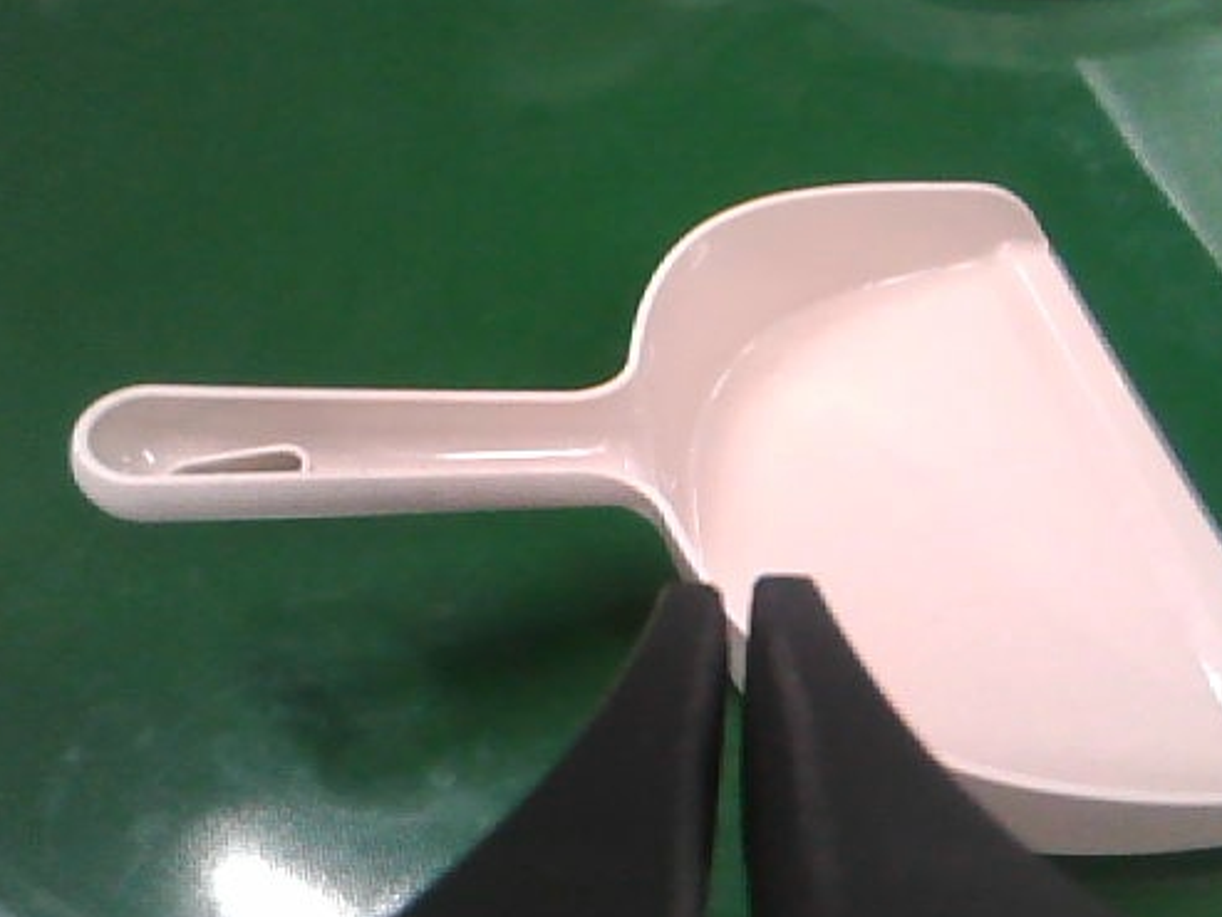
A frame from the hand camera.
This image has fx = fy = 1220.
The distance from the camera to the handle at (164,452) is two hundred seventy-three millimetres.
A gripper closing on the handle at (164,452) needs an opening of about thirty millimetres.
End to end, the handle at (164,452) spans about one hundred twenty-one millimetres.
